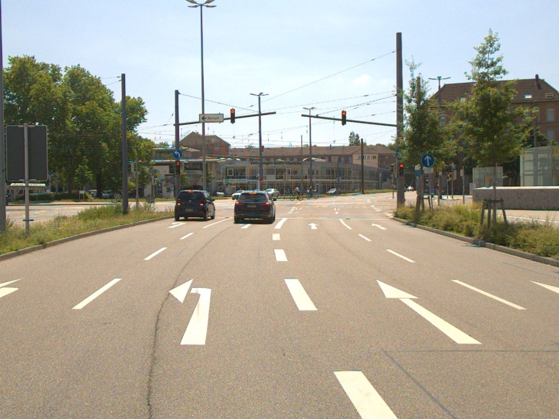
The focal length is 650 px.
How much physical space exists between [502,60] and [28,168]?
15192 mm

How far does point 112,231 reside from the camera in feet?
76.8

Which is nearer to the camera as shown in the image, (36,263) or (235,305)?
(235,305)

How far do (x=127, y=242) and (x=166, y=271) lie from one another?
665 cm

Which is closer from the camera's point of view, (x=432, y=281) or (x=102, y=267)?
(x=432, y=281)

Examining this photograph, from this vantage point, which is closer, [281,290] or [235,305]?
[235,305]

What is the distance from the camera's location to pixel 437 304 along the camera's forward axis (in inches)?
364

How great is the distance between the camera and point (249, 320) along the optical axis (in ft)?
26.0

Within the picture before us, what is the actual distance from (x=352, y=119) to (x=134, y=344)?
1379 inches

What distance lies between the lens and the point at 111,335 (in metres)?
6.99

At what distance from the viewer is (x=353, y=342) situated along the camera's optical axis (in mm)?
6817

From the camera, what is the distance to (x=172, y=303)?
29.4ft

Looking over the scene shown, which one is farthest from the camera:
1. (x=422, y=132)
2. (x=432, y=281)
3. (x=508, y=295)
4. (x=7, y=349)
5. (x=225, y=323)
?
(x=422, y=132)

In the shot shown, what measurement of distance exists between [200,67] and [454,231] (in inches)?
1130

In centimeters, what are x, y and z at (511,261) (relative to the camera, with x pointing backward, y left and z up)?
(-1499, -530, -112)

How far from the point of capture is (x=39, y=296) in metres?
9.53

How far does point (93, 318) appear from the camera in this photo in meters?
7.85

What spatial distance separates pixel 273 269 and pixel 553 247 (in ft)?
22.8

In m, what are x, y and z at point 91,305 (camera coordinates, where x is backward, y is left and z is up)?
(-8.79, 2.54, -1.24)

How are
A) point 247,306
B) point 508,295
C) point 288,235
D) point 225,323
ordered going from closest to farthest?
point 225,323
point 247,306
point 508,295
point 288,235

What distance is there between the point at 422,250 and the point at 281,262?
506 centimetres

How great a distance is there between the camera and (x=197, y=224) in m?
28.3

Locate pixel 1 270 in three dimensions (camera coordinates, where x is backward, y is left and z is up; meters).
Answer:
(-12.50, 5.37, -1.12)
